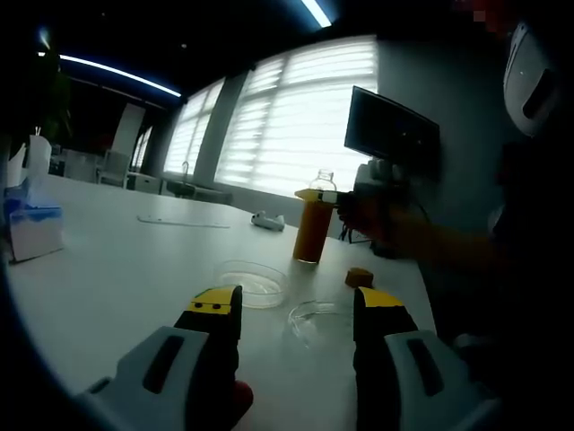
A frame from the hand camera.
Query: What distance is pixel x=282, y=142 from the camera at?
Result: 1.785 metres
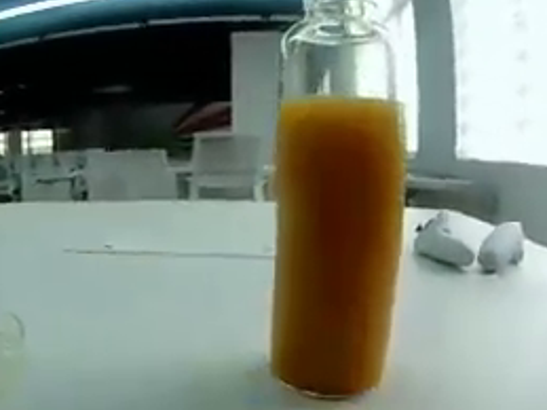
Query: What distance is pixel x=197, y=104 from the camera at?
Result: 5.014 metres
